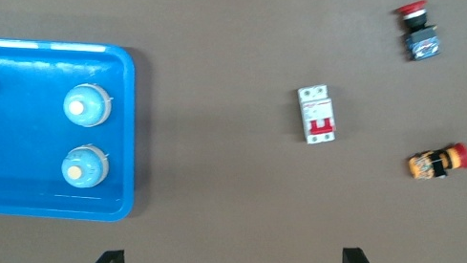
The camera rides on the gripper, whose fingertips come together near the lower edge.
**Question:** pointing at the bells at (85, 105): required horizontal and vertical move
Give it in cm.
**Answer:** Left by 23.2 centimetres and up by 3.9 centimetres.

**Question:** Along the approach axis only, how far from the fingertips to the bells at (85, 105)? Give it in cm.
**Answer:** 36.9 centimetres.

